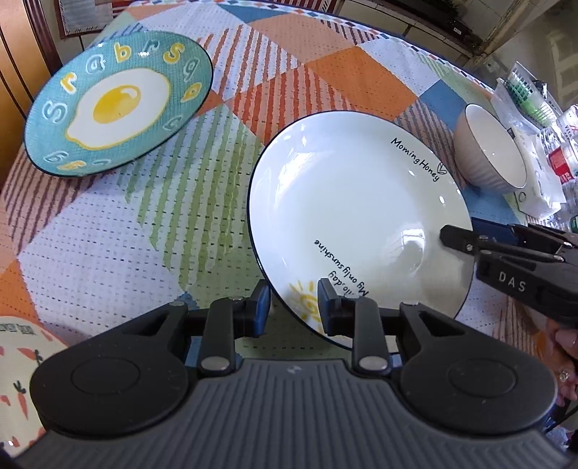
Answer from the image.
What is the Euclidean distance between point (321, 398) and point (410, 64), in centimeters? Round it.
47 centimeters
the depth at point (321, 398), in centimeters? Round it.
5 centimeters
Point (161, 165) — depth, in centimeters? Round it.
20 centimeters
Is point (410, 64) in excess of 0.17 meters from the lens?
yes
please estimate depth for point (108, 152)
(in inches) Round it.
7 inches
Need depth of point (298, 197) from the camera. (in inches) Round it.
8 inches
